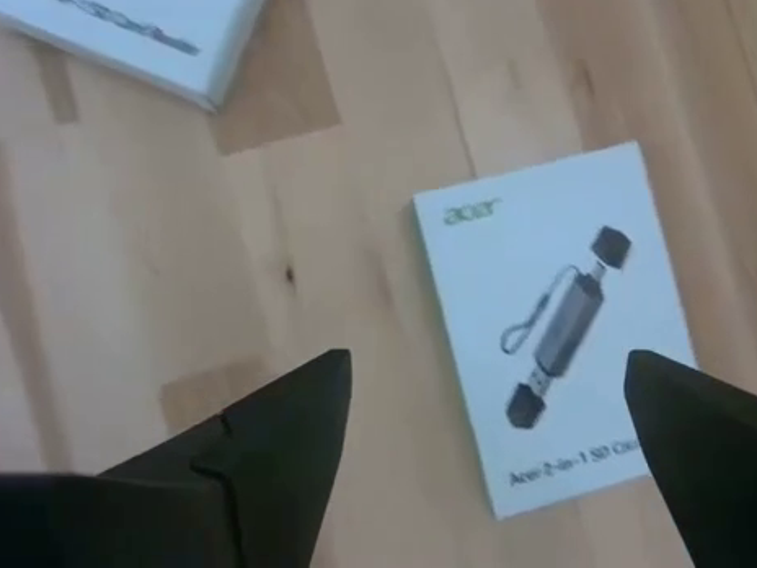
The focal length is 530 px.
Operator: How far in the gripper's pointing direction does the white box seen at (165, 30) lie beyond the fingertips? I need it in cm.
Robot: Roughly 10.0 centimetres.
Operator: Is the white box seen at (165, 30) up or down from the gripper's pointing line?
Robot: Move the gripper up.
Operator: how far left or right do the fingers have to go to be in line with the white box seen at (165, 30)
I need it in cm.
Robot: Close to 10.4 centimetres to the left.
